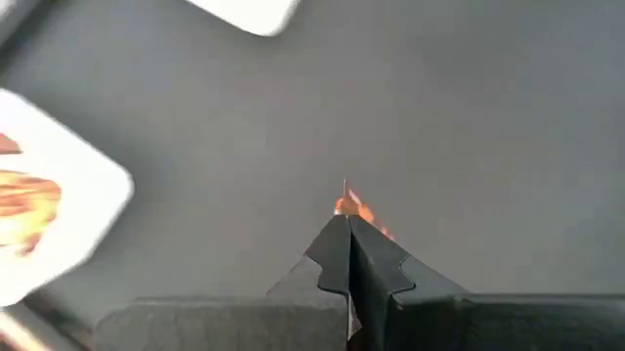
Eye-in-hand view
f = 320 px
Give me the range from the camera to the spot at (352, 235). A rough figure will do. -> Approx. 0.09 meters
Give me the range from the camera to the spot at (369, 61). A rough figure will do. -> Approx. 0.33 meters
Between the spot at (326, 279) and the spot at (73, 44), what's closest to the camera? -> The spot at (326, 279)
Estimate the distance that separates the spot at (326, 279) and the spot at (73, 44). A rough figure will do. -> Approx. 0.40 meters
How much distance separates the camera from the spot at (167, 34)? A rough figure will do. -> Approx. 0.33 meters
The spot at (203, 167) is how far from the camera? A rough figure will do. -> Approx. 0.33 meters
